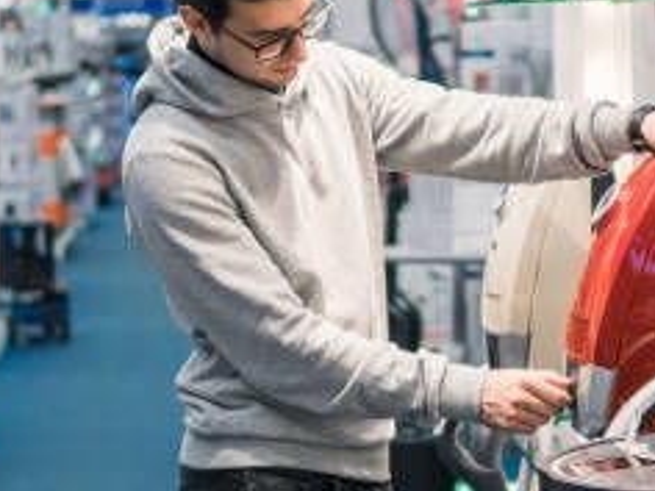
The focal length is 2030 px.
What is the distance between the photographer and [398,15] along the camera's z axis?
8306mm

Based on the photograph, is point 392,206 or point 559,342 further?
point 392,206

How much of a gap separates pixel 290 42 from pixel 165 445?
6094 millimetres

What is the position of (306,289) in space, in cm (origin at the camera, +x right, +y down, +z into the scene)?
(-3, 6, 278)

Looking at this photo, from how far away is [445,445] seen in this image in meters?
4.15

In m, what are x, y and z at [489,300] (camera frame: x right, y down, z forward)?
(0.28, 0.10, 3.55)

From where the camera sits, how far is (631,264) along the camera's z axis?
270cm

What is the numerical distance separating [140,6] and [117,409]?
79.7 feet

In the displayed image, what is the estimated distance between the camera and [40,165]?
14.9 meters

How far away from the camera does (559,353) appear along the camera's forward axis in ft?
11.1

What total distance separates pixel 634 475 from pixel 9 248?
9.94 m

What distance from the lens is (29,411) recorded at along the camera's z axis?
373 inches

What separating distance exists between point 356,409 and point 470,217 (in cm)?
470

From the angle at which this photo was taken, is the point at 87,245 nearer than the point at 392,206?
No

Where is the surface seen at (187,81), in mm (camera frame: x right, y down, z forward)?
(-185, -218, 2721)

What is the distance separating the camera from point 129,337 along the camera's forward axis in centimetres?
1201

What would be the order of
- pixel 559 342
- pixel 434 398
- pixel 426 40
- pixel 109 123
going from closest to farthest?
pixel 434 398, pixel 559 342, pixel 426 40, pixel 109 123

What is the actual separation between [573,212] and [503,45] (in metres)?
3.73

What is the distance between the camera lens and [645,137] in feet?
8.97

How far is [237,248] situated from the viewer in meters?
2.68

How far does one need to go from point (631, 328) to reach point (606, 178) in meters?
0.80

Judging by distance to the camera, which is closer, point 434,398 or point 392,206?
point 434,398

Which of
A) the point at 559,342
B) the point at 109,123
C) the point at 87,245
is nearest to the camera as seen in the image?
the point at 559,342
